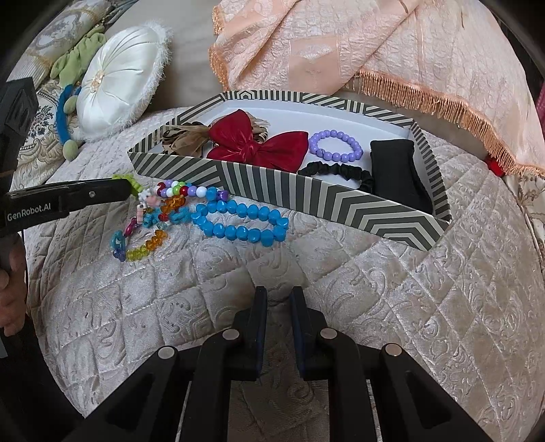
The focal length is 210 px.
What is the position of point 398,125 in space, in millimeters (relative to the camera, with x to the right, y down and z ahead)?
(188, -177, 244)

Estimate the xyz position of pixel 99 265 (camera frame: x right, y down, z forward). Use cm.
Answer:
(-15.6, 2.1, 13.8)

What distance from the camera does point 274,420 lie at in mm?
77

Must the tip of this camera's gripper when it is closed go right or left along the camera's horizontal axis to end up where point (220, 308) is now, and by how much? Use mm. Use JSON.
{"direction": "left", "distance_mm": 33}

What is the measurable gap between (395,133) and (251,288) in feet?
1.013

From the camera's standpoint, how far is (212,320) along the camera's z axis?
11.4 cm

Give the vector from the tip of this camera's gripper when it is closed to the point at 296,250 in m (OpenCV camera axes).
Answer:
(0.014, -0.030, 0.015)

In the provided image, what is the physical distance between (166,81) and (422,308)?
721 mm

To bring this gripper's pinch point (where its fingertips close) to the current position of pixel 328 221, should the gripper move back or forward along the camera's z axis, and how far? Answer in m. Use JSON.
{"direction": "forward", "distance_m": 0.029}

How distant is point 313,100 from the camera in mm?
274

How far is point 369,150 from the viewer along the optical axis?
0.720 feet

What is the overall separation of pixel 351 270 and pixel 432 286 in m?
0.066

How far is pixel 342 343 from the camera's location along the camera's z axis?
69mm

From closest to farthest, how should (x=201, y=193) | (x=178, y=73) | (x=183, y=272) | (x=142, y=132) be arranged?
(x=183, y=272)
(x=201, y=193)
(x=142, y=132)
(x=178, y=73)

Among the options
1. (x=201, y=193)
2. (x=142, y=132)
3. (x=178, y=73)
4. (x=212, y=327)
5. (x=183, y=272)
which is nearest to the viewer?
(x=212, y=327)

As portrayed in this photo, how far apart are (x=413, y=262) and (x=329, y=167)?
113mm

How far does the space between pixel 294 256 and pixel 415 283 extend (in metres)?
0.090

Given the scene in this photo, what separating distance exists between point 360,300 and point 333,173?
0.124 metres

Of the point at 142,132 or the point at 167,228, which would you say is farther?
the point at 142,132

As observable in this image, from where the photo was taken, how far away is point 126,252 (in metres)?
0.144

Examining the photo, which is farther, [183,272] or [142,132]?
[142,132]

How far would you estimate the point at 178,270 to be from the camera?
5.36 inches

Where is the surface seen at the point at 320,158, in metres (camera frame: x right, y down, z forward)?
(0.049, -0.088, 0.208)

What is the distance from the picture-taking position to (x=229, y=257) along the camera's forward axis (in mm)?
142

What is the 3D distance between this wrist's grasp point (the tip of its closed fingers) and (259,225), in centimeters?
5.9

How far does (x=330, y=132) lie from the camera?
23.7cm

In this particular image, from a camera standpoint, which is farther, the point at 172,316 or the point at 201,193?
the point at 201,193
